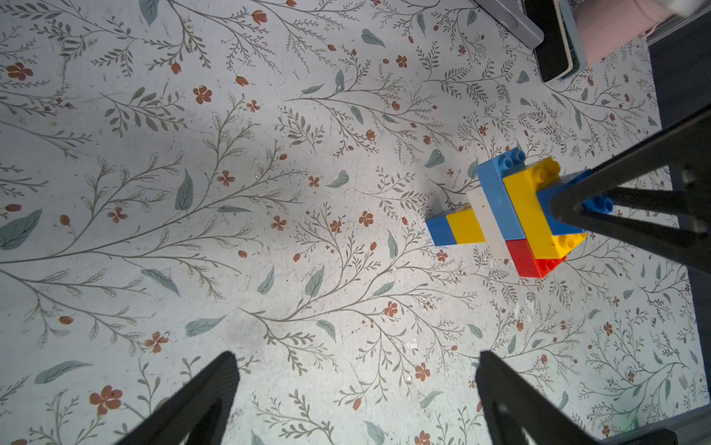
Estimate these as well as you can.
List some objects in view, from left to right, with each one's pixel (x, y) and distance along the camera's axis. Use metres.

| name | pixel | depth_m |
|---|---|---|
| black smartphone | [553, 56] | 0.386 |
| pink cup | [604, 26] | 0.374 |

